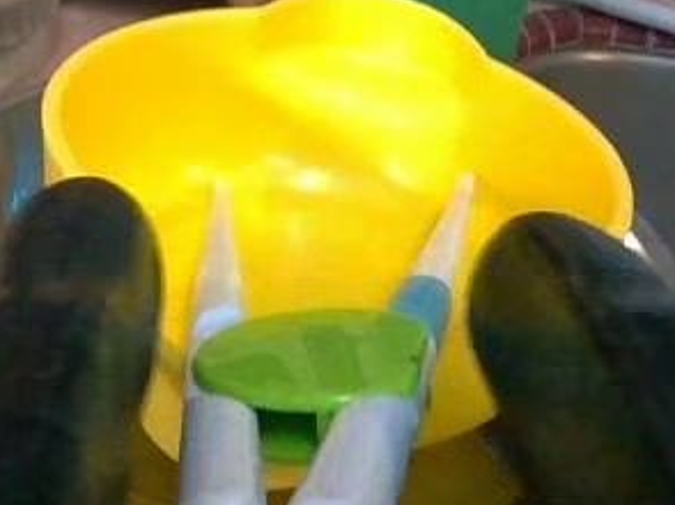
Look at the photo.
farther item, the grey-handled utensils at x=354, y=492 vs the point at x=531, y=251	point at x=531, y=251
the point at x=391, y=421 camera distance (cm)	8.9
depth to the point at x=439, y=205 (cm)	20.9
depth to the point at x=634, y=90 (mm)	429
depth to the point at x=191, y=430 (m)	0.091
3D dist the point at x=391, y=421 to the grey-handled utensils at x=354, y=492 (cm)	1.3
